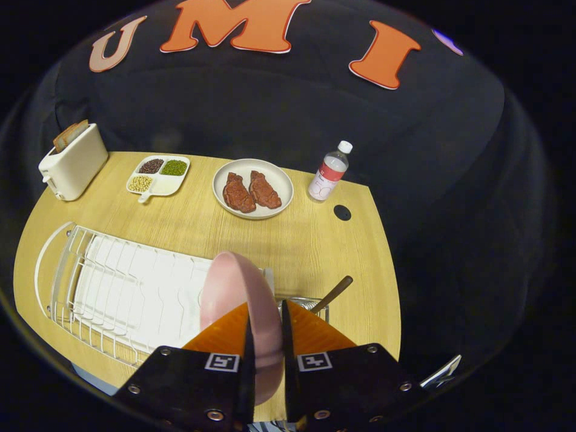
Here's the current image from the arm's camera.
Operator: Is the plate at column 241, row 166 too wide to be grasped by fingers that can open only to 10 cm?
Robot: yes
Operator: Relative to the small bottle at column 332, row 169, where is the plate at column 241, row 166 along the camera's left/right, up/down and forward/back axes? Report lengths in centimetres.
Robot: left 20.5 cm, up 3.8 cm, forward 10.6 cm
